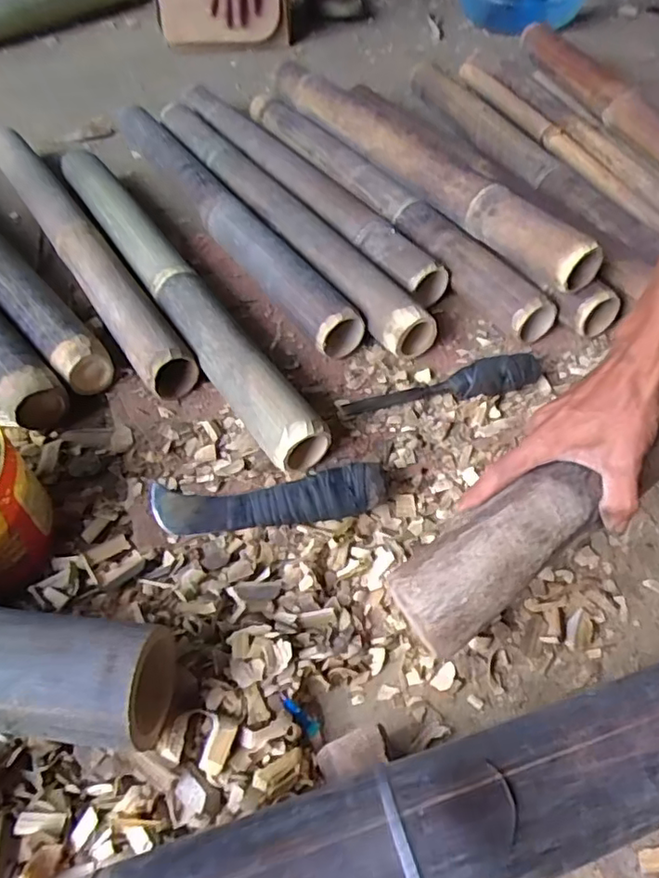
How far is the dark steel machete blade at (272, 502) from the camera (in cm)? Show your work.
Edge pixels: (151, 511), (388, 488)
Actual span ≈ 20.9 cm
Span in the image = √((388 - 151)² + (511 - 488)²) = 238 px
Focal length ≈ 600 px
Distance from the camera = focal length × actual span / span in the image = 600 × 20.9 / 238 = 52.7 cm
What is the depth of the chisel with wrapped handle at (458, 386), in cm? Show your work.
Edge pixels: (339, 406), (542, 372)
Actual span ≈ 20.8 cm
Span in the image = √((542 - 339)² + (406 - 372)²) = 206 px
Distance from the camera = focal length × actual span / span in the image = 600 × 20.8 / 206 = 60.6 cm
